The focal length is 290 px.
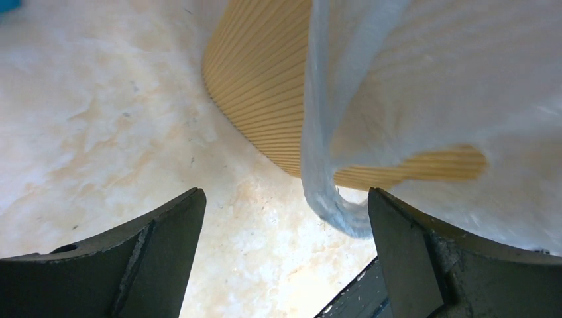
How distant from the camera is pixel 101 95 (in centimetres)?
23.7

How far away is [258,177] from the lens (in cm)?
30.7

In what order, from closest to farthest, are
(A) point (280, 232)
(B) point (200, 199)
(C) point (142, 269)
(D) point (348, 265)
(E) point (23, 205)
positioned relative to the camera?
(C) point (142, 269) < (B) point (200, 199) < (E) point (23, 205) < (A) point (280, 232) < (D) point (348, 265)

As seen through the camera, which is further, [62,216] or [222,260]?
[222,260]

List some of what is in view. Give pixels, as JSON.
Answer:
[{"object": "bin wall", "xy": [265, 79]}]

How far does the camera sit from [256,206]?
305mm

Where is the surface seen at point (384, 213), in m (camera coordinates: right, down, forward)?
(0.043, 0.024, 0.125)

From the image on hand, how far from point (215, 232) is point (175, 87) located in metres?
0.14

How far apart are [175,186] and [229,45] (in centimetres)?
13.8

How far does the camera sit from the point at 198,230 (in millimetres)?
139

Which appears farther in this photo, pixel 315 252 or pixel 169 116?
pixel 315 252

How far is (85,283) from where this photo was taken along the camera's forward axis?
63 mm

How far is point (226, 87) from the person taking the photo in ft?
0.79

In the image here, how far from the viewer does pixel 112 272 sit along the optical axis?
0.238ft

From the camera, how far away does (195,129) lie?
0.902 ft

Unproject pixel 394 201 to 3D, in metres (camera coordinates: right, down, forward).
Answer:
(0.046, 0.018, 0.121)

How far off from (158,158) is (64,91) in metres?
0.09
